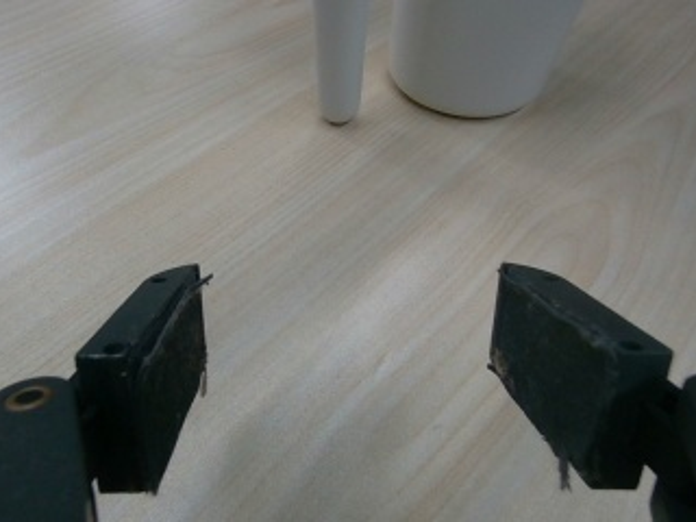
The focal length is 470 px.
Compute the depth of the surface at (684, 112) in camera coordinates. 21.6 cm
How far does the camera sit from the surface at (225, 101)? 20.7 cm
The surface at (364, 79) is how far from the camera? 22.2 cm
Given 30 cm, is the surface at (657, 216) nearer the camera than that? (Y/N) Y
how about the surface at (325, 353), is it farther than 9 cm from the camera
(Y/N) Y
